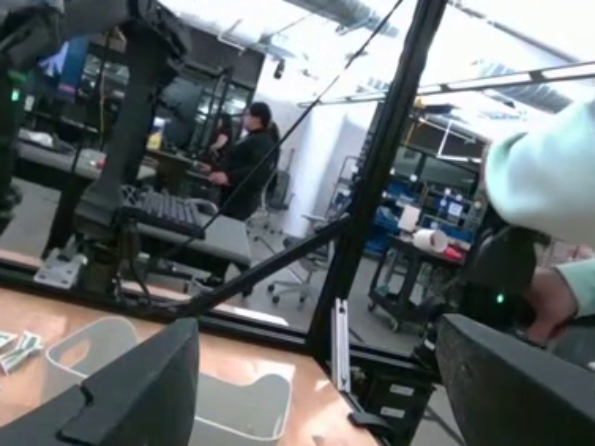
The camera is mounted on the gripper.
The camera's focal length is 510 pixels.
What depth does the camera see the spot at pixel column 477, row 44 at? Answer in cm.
469.3 centimeters
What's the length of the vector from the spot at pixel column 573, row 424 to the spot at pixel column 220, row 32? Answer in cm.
539.2 centimeters
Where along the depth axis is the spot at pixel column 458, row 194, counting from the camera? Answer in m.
4.977 meters
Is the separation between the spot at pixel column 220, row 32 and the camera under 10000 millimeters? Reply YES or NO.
YES
